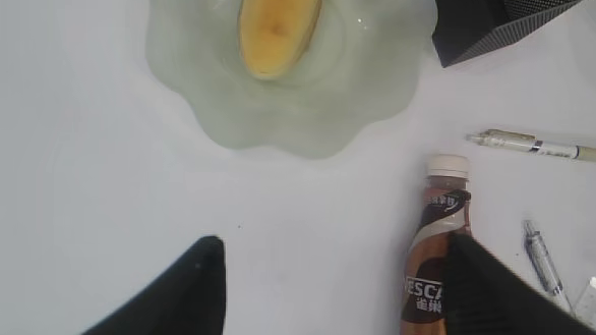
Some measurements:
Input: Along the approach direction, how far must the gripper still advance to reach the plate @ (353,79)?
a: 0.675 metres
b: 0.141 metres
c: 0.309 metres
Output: c
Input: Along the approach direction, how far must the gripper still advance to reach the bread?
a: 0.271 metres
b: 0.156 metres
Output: a
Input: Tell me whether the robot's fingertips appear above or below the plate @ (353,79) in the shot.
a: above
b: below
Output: b
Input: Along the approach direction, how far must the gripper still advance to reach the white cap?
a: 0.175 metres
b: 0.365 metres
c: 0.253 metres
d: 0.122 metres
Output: c
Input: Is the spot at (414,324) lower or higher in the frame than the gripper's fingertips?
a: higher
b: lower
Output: b
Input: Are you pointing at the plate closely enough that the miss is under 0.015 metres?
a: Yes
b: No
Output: b
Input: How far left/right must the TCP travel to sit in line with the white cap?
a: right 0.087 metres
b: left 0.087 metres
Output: a
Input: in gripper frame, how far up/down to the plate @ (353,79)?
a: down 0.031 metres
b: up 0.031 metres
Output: a
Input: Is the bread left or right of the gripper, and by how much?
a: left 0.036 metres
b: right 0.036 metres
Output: a
